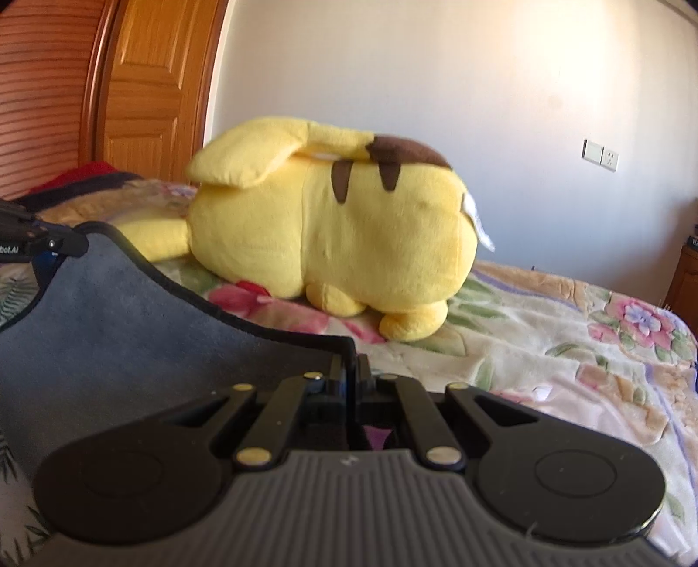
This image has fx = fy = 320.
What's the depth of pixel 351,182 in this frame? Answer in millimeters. 355
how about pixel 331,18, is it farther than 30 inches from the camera Yes
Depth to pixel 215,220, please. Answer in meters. 0.362
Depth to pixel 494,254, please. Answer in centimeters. 127.3
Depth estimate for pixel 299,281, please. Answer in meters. 0.377
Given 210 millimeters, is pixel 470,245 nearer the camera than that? No
